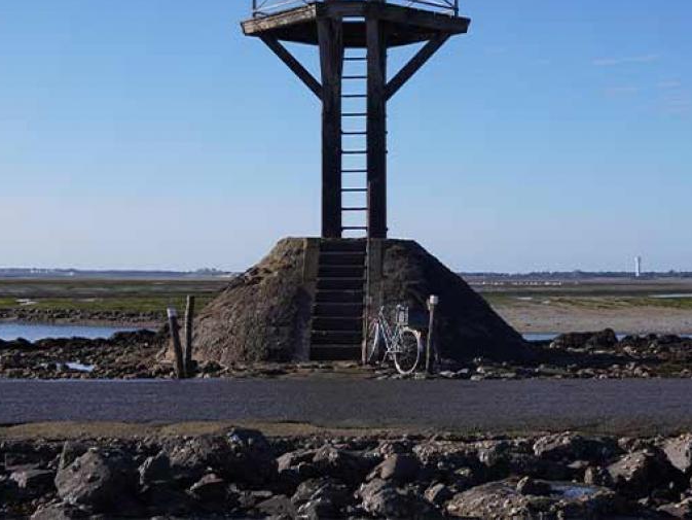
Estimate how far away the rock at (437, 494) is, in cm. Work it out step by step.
Opposite edges: (447, 484), (430, 503)
Physical size ≈ 24.7 cm
Apparent size = √((447 − 430)² + (503 − 484)²) = 25 px
Focal length ≈ 1330 px
Depth = focal length × physical size / apparent size = 1330 × 24.7 / 25 = 1314.0 cm
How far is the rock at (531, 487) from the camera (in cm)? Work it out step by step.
Opposite edges: (516, 485), (550, 487)
Physical size ≈ 34.0 cm
Apparent size = √((550 − 516)² + (487 − 485)²) = 34 px
Depth = focal length × physical size / apparent size = 1330 × 34.0 / 34 = 1330.0 cm
